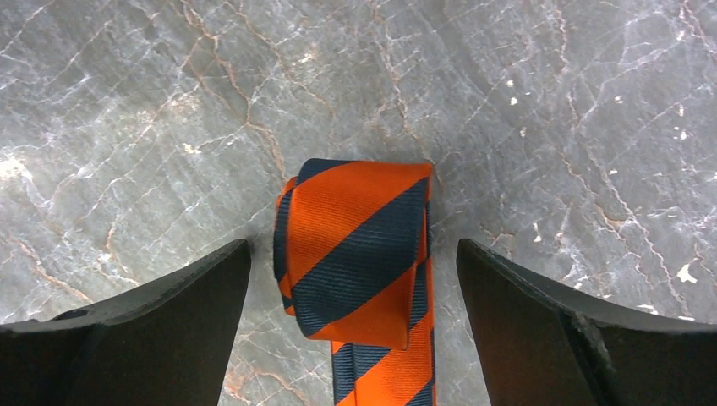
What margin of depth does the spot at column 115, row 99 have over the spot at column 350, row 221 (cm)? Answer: Around 2.8cm
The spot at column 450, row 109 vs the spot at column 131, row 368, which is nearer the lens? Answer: The spot at column 131, row 368
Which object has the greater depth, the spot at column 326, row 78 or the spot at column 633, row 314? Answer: The spot at column 326, row 78
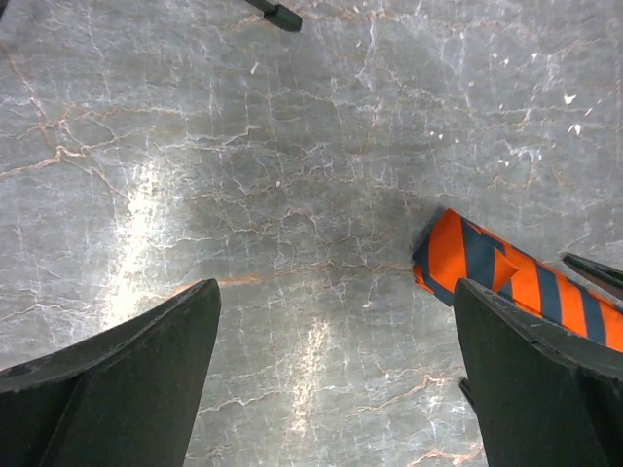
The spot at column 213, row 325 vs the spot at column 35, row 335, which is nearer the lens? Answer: The spot at column 213, row 325
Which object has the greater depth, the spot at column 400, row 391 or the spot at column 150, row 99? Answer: The spot at column 400, row 391
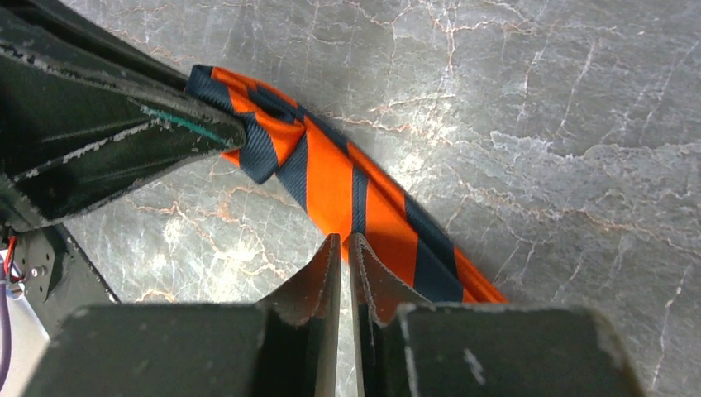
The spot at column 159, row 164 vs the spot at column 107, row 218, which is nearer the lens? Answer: The spot at column 159, row 164
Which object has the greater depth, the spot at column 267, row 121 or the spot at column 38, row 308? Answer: The spot at column 38, row 308
